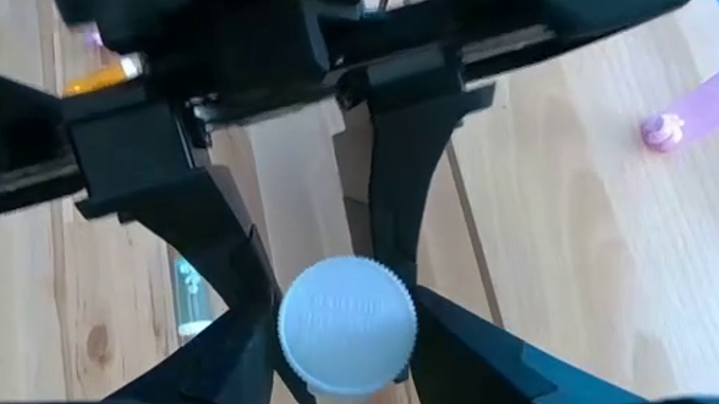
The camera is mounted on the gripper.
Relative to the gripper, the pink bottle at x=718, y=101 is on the right.
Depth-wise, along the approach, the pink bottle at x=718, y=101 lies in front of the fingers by 13.8 centimetres.
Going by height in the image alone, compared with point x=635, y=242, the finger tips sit lower.
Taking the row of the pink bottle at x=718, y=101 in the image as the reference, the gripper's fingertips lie below it.
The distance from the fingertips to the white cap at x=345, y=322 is 2.0 centimetres.
